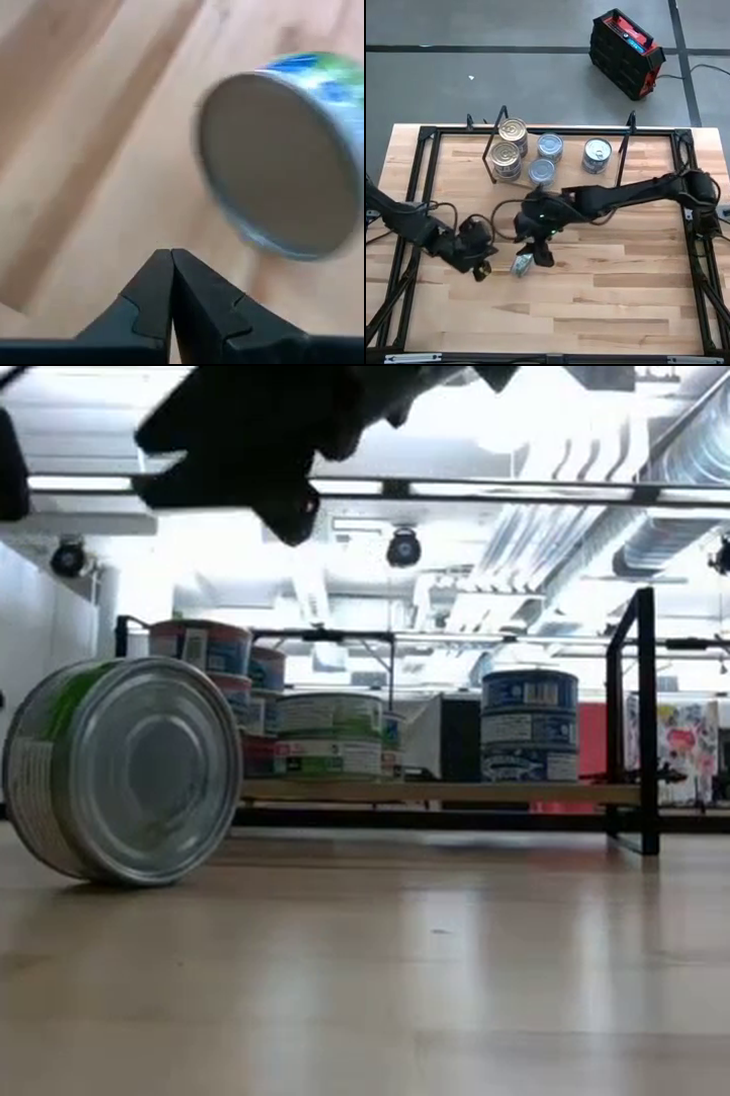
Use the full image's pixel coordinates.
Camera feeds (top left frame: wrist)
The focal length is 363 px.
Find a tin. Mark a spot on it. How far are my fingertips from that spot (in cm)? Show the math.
Where the fingertips would meet: pixel (174, 267), depth ≈ 11.0 cm
Tin: pixel (304, 156), depth ≈ 13.1 cm
Ahead = object depth - fingertip depth = 13.1 - 11.0 = 2.1 cm
Right of the fingertips ≈ 4.9 cm
Down from the fingertips ≈ -3.6 cm
Distance = sqrt(ahead^2 + right^2 + down^2) = sqrt(2.1^2 + 4.9^2 + (-3.6)^2) = 6.4 cm
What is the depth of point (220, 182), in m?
0.173
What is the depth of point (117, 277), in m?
0.171
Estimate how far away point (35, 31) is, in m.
0.206
